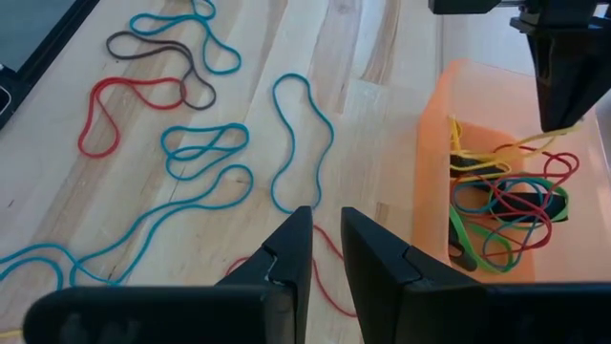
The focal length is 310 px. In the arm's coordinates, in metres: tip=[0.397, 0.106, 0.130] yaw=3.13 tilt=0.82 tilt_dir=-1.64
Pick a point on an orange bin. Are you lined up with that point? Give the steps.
Orange bin: at (484, 96)
Spot straight below the gripper: (305, 276)
Gap right in the image ≈ 0.163 m
Gap up in the image ≈ 0.158 m
Image right, in the arm's axes = (cos(yaw), sin(yaw)) = (cos(3.13), sin(3.13)) = (-1.000, 0.012)
Image up, in the arm's axes = (-sin(yaw), cos(yaw)) = (-0.012, -1.000)
Move = gap right * image right + gap up * image up = 0.163 * (-1.000, 0.012) + 0.158 * (-0.012, -1.000) = (-0.165, -0.156) m
New position = tip + move = (0.397, 0.106) + (-0.165, -0.156) = (0.232, -0.050) m
Length of the move = sqrt((-0.165)^2 + (-0.156)^2) = 0.227 m
Lined up (within 0.02 m)? 0.227 >= 0.02, so no
